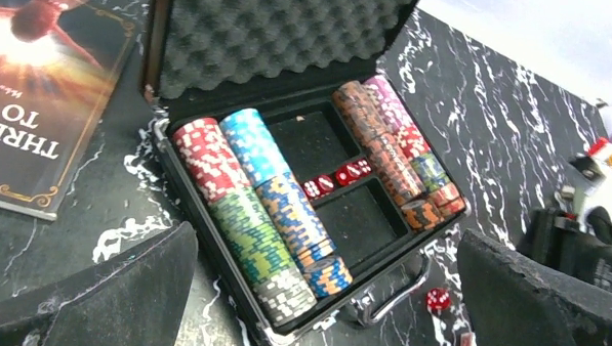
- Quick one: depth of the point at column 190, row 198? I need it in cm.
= 35.2
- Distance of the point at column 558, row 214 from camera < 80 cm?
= yes
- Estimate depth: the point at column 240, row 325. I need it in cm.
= 35.7
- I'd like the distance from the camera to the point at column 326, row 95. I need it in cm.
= 48.3
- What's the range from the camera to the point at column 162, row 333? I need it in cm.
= 12.2
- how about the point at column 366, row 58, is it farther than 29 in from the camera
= no
